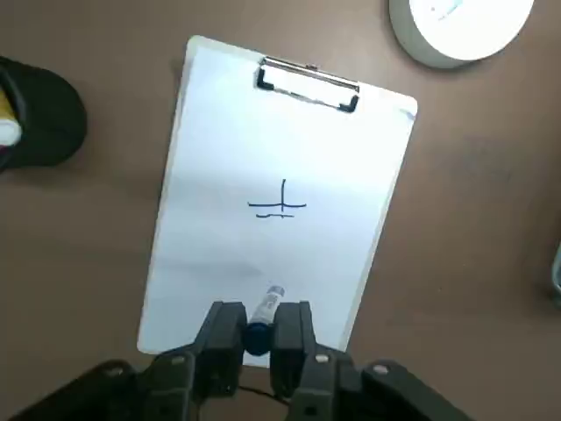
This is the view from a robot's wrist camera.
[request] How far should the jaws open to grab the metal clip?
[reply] 0.027 meters
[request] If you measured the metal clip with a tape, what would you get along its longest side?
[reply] 0.095 meters
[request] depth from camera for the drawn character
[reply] 0.332 meters
